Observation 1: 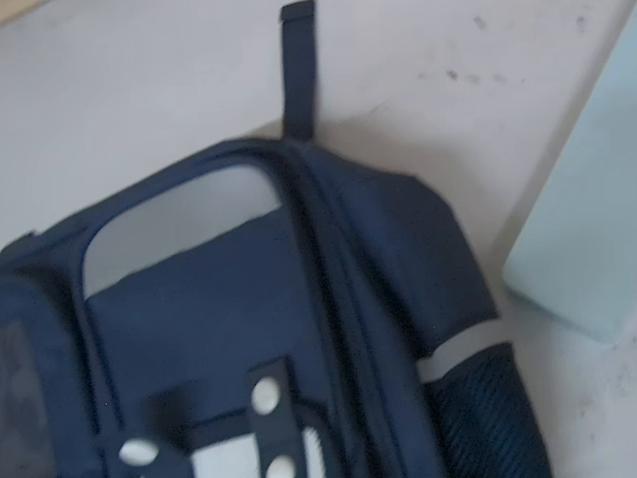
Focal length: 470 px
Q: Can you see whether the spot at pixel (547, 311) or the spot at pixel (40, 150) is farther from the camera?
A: That would be the spot at pixel (40, 150).
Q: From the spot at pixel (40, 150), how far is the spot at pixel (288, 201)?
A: roughly 28.5 centimeters
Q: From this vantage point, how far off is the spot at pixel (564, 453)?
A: The camera is 19.5 centimeters from the spot at pixel (564, 453).
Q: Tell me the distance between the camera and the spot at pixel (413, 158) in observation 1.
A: I'd estimate 28.4 centimeters.
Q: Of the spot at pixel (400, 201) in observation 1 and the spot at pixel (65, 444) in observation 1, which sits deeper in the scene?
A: The spot at pixel (65, 444) in observation 1 is deeper.
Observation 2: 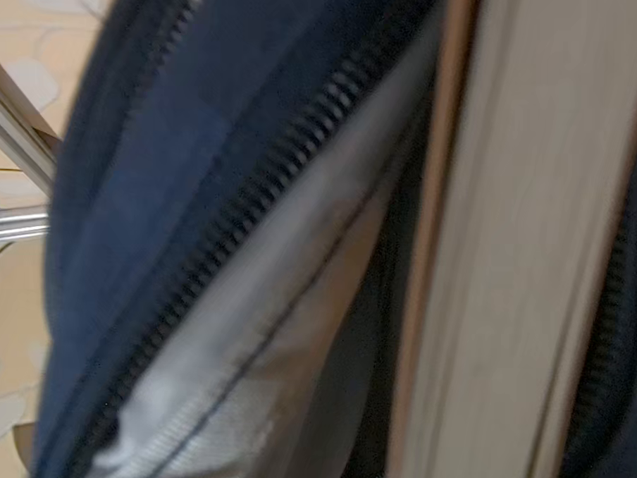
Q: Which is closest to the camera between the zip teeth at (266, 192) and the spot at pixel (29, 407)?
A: That would be the zip teeth at (266, 192).
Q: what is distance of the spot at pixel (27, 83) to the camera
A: Maybe 64.1 centimeters.
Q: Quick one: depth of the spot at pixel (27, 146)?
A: Roughly 69.9 centimeters.
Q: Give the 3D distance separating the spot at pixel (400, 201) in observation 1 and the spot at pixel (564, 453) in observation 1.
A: That's roughly 13.8 centimeters.
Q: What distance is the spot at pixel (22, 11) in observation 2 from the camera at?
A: The camera is 56.2 centimeters from the spot at pixel (22, 11) in observation 2.
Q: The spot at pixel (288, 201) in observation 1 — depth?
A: 23.6 centimeters, roughly.
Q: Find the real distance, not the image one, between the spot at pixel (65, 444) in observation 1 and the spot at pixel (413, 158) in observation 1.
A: The distance is about 23.0 centimeters.
